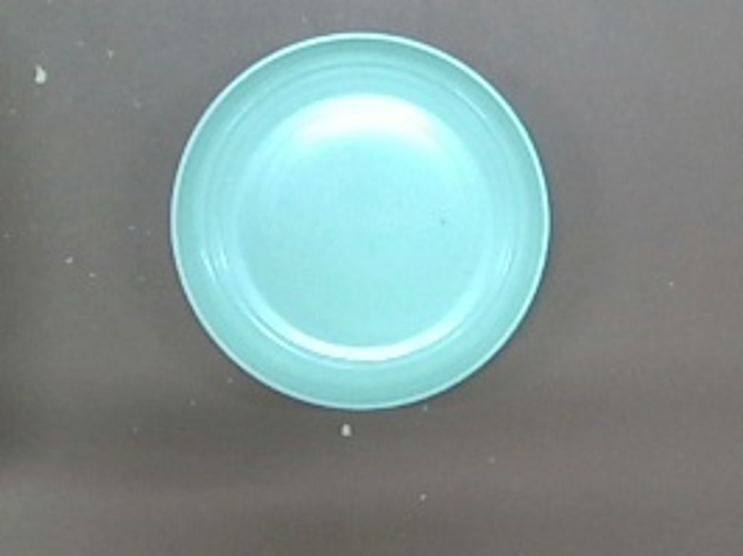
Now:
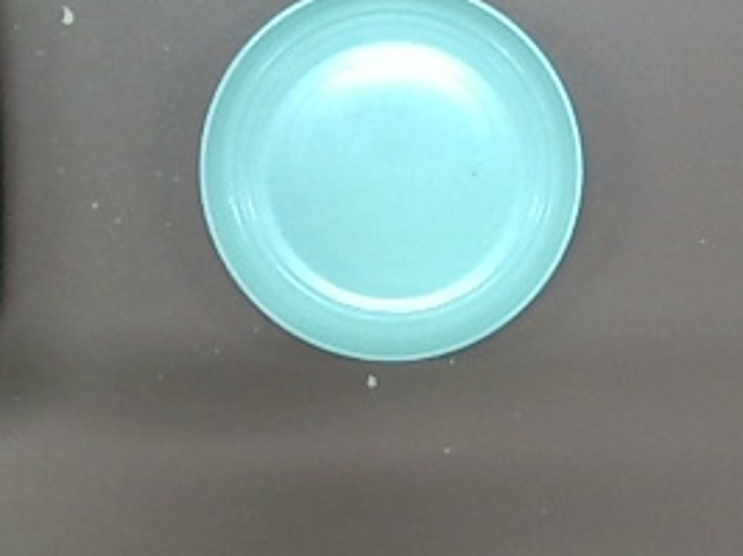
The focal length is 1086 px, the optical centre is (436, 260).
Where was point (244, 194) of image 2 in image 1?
[216, 246]
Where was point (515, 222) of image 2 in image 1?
[484, 268]
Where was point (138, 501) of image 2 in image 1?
[115, 555]
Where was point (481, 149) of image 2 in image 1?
[450, 197]
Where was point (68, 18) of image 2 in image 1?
[40, 77]
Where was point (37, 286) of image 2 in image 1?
[12, 341]
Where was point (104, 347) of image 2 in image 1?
[80, 401]
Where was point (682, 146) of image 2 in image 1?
[648, 190]
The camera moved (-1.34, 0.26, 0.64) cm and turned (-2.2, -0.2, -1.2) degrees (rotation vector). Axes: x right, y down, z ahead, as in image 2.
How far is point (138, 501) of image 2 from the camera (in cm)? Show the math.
Same point in image 1: (115, 555)
Lens distortion: small
With the camera's turn undone = (115, 555) rotated by (2.2, 0.2, 1.2) degrees = (117, 504)
Disparity in x = 117 - 138 = -21 px
Pixels from centre = 117 - 436 = -319 px
Depth = (focal length · move right - pixels from centre · move ahead) / disparity = (1086 · (-1.34) - (-319) · 0.64) / (-21) = (-1455.24 - (-204.16)) / (-21) = -1251.08 / (-21) = 59.6 cm
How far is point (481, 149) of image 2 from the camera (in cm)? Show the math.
Same point in image 1: (450, 197)
Lens distortion: small
With the camera's turn undone = (450, 197) rotated by (2.2, 0.2, 1.2) degrees = (456, 155)
Disparity in x = 456 - 481 = -25 px
Pixels from centre = 456 - 436 = 20 px
Depth = (focal length · move right - pixels from centre · move ahead) / disparity = (1086 · (-1.34) - 20 · 0.64) / (-25) = (-1455.24 - 12.8) / (-25) = -1468.04 / (-25) = 58.7 cm
